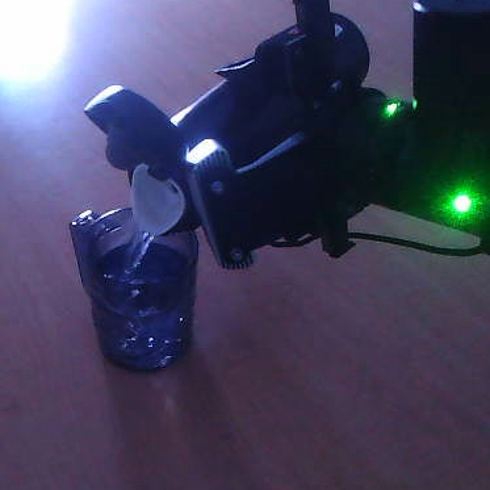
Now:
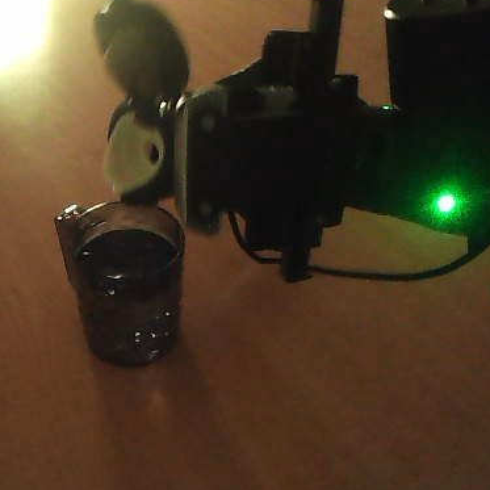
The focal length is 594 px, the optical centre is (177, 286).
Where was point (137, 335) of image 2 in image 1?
[150, 341]
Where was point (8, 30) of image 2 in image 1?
[23, 36]
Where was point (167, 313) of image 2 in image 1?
[180, 319]
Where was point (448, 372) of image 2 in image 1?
[462, 380]
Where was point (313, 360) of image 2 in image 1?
[326, 366]
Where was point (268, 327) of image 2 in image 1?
[281, 333]
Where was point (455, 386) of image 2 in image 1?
[469, 394]
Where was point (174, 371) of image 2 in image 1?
[186, 376]
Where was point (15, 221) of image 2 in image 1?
[29, 225]
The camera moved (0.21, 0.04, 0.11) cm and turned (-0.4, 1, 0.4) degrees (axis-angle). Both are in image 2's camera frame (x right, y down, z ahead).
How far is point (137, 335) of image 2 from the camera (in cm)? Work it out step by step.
Same point in image 1: (150, 341)
Lens distortion: small
Corrected for the turn = (150, 341) rotated by (0.4, -1, -0.4) degrees = (140, 337)
Disparity in x = 140 - 137 = 3 px, too small to triangulate
Estimated depth ≈ 41.9 cm
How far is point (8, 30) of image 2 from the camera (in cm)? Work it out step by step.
Same point in image 1: (23, 36)
Lens distortion: small
Corrected for the turn = (23, 36) rotated by (0.4, -1, -0.4) degrees = (10, 31)
Disparity in x = 10 - 8 = 2 px, too small to triangulate
Estimated depth ≈ 81.3 cm
